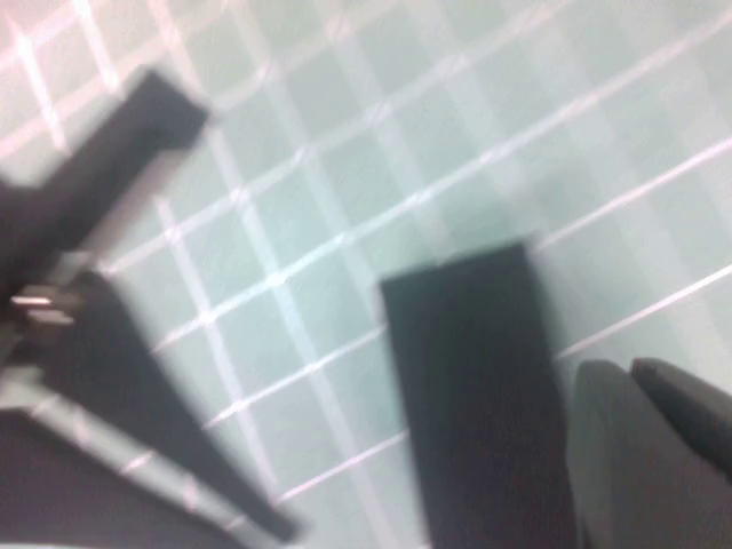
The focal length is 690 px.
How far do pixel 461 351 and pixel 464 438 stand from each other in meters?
0.041

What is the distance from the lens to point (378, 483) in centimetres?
34.1

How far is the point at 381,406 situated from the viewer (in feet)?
1.137

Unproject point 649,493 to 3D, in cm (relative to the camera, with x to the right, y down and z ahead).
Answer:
(3.3, 2.4, 8.1)

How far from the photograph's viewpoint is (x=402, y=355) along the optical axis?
1.129 feet

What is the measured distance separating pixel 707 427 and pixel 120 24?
41.5 cm

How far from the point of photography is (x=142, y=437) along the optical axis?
0.152 m

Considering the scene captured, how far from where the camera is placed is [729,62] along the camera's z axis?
0.334 metres

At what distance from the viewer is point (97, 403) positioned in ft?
0.500

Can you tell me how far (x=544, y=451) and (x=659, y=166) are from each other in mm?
147

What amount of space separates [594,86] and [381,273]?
141mm

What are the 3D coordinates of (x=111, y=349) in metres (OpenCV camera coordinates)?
(-0.056, 0.013, 0.156)

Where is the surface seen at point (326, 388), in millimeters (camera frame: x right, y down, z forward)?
(-19, 51, 354)

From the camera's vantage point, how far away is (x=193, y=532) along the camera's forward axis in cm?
15.3

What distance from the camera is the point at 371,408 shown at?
34.7 centimetres

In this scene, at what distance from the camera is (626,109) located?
342 millimetres

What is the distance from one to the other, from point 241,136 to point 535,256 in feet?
0.568

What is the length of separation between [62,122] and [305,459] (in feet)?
0.802
